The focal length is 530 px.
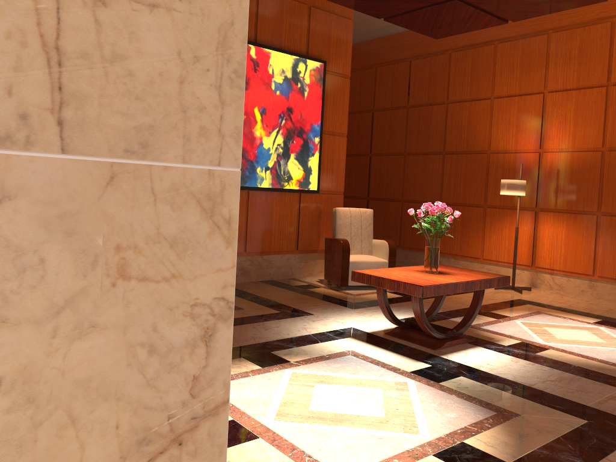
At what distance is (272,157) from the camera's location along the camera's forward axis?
6545 mm

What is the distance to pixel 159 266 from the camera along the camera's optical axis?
29.8 inches

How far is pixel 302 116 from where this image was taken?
6791 mm

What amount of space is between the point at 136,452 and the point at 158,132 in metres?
0.45

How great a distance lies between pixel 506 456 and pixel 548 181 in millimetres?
5481

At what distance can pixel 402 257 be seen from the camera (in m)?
9.17

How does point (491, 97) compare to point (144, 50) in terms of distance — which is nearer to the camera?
point (144, 50)

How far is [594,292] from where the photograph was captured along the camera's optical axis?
6732mm

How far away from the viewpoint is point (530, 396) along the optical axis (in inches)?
126

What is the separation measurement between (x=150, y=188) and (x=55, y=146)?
0.13 metres

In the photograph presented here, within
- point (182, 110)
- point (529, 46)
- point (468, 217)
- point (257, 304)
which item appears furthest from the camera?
point (468, 217)

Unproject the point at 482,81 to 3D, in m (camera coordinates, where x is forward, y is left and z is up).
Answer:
(7.97, -2.60, 1.92)

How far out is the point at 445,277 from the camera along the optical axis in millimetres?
4212

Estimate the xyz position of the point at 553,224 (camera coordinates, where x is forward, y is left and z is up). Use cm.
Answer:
(710, -327, -20)

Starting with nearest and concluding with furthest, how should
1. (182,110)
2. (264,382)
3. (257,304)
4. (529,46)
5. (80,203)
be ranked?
(80,203)
(182,110)
(264,382)
(257,304)
(529,46)

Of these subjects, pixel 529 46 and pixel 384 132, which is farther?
pixel 384 132

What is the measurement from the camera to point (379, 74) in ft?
31.4

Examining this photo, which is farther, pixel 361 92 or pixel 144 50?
pixel 361 92

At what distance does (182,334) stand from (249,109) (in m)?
5.69

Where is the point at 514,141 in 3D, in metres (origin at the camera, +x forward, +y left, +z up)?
(7.56, -2.92, 0.97)

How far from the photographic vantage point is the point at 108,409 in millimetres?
724

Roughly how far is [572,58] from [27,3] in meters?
7.56

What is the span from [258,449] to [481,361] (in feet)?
6.83
